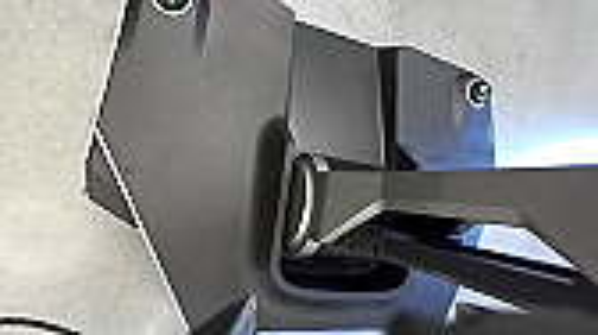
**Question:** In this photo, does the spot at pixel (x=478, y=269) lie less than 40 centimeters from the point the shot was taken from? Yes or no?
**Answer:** Yes.

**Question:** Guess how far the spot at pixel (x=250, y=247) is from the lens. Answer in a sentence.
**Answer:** Measured from the camera, the spot at pixel (x=250, y=247) is 39.8 centimeters away.

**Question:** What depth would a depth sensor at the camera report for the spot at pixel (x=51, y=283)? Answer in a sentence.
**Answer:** In this image, the depth of the spot at pixel (x=51, y=283) is roughly 61.5 centimeters.

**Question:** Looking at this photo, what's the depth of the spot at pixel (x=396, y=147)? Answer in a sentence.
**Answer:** The spot at pixel (x=396, y=147) lies at roughly 53.3 centimeters from the camera.

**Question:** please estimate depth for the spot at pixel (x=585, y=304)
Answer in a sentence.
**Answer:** The range from the camera to the spot at pixel (x=585, y=304) is 16.4 centimeters.

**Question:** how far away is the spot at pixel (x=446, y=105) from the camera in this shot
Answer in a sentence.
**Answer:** The range from the camera to the spot at pixel (x=446, y=105) is 59.0 centimeters.

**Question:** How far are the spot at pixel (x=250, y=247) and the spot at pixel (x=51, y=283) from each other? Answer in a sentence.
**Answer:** Measured point to point, the spot at pixel (x=250, y=247) and the spot at pixel (x=51, y=283) are 48.1 centimeters apart.

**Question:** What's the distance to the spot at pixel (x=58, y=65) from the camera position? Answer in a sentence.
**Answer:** Along the camera's viewing axis, the spot at pixel (x=58, y=65) is 62.8 centimeters out.

